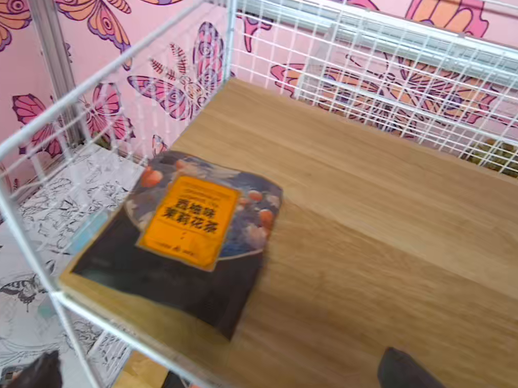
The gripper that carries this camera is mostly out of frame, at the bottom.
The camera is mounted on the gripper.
> quick check: the orange-label tea bag @ <183, 235> left or right of the tool tip
a) right
b) left
b)
> Robot, how far forward along the gripper's pointing direction is the orange-label tea bag @ <183, 235> from your fingertips?
a) 0.073 metres
b) 0.038 metres
a)
